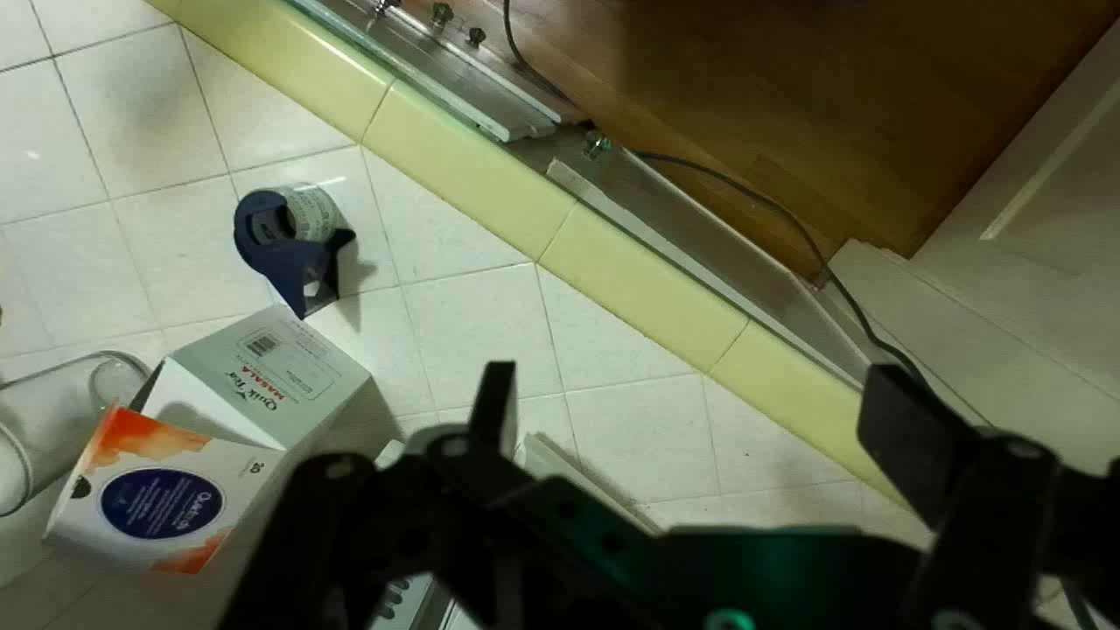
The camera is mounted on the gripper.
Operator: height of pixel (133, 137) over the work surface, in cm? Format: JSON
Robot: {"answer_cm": 0.0}
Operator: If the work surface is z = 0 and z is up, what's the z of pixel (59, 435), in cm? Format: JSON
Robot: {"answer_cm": 10.2}
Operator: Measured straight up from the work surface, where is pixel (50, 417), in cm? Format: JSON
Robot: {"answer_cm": 9.8}
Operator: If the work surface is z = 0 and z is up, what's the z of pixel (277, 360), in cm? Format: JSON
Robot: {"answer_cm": 6.4}
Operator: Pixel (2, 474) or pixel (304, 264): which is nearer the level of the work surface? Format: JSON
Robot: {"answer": "pixel (304, 264)"}
